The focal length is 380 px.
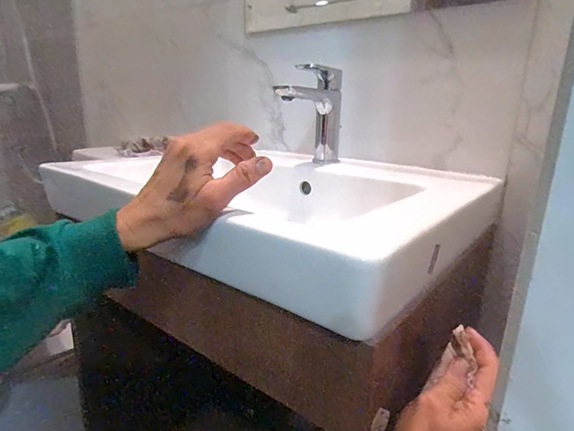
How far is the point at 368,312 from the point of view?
26.8 centimetres

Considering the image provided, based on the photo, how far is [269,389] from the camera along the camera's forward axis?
801 mm

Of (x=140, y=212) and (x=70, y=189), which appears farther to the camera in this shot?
(x=70, y=189)

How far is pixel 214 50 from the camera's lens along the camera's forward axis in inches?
38.68

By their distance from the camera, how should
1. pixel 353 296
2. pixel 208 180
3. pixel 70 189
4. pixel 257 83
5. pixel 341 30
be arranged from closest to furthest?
pixel 353 296 → pixel 208 180 → pixel 70 189 → pixel 341 30 → pixel 257 83

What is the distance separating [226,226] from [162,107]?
0.848 metres

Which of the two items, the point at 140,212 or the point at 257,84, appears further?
the point at 257,84

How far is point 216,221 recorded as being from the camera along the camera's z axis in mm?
331

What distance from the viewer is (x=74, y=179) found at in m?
0.562

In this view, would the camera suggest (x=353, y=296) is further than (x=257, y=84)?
No

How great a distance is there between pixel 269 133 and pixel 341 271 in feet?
2.032

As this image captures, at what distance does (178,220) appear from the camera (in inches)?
12.62

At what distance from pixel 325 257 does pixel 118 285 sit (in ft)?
0.700

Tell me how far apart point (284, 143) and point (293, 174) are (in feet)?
0.657

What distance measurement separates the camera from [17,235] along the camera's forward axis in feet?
1.079

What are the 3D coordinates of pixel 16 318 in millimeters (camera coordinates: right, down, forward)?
(-233, 89, 329)

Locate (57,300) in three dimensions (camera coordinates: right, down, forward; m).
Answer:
(-0.203, 0.076, 0.339)

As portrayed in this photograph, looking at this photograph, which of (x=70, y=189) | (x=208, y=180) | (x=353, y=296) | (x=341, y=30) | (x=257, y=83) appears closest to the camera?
(x=353, y=296)

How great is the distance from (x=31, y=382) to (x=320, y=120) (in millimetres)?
759

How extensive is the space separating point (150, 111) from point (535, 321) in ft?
3.821

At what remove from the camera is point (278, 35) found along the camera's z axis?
76.5cm

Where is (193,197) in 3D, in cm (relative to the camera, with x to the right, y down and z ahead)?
(-7.6, -1.4, 31.2)

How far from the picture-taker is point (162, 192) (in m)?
0.323
